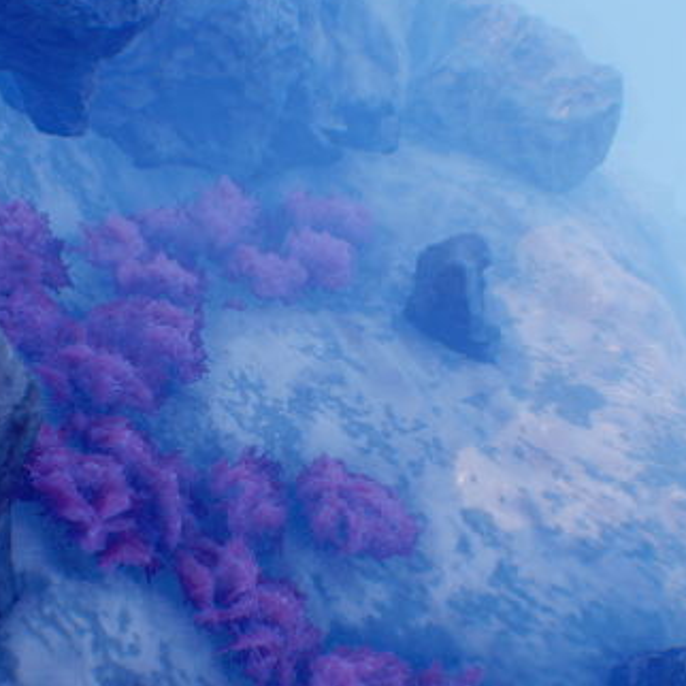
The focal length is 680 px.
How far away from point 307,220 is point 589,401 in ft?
18.9

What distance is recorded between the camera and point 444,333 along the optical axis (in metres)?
11.7

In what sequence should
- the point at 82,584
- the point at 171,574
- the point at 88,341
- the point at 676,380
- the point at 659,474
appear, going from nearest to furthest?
the point at 82,584, the point at 171,574, the point at 88,341, the point at 659,474, the point at 676,380

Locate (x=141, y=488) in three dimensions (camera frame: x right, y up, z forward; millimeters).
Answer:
(-2081, -1507, 6674)

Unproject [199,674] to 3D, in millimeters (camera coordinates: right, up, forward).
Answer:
(-1309, -2994, 5803)

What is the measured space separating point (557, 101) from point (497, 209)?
3.61 meters

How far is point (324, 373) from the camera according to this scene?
33.9 ft

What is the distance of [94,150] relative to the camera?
11.4m

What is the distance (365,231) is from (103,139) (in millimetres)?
5038

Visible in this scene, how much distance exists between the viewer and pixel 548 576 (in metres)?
8.85

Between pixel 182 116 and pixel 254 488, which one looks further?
pixel 182 116

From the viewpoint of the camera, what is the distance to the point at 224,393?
30.0 feet

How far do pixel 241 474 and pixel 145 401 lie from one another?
1419mm

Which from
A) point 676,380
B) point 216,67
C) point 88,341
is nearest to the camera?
point 88,341

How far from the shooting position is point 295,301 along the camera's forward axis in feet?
37.4

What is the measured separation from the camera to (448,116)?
16.9m

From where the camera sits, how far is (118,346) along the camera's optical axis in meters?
7.72

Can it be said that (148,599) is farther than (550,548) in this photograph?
No

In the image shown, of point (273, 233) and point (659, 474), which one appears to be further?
point (273, 233)

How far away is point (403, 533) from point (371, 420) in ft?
6.19

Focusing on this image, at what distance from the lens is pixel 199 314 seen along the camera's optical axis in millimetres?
9064

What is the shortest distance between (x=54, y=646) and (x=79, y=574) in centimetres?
88

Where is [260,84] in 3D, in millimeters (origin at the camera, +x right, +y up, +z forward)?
(-1573, 4626, 12657)
